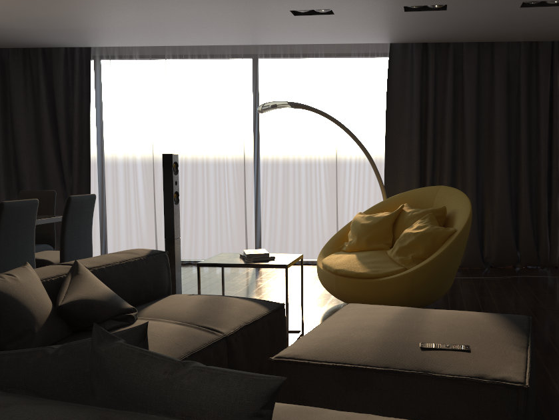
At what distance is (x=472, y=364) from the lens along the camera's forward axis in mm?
2237

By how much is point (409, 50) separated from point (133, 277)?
425 centimetres

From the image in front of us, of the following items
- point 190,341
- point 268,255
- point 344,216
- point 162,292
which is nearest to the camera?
point 190,341

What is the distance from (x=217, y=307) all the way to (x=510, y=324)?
152 cm

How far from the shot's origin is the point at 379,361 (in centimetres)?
234

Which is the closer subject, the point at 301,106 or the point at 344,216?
the point at 301,106

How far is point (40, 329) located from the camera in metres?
2.53

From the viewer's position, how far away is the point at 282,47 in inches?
273

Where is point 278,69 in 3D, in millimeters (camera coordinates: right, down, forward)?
(-1, -1644, 6893)

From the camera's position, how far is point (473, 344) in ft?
7.95

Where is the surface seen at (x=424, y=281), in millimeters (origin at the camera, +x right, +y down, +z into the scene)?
(1050, 521, 4162)

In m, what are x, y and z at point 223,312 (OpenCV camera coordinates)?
(-0.29, 0.53, 3.13)

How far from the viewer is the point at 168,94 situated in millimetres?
7114

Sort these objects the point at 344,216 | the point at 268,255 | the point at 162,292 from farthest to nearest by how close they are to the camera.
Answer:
the point at 344,216 > the point at 268,255 > the point at 162,292

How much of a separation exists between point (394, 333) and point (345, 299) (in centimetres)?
206

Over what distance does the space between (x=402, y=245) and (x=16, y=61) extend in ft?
17.1

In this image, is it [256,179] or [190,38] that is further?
[256,179]

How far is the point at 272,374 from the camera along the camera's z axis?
2498mm

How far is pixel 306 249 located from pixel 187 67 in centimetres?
255

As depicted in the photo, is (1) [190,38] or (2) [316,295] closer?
(2) [316,295]

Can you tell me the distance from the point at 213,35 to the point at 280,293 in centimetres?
268

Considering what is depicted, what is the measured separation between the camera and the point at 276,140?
6.97 metres

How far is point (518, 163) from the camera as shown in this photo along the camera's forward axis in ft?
20.6
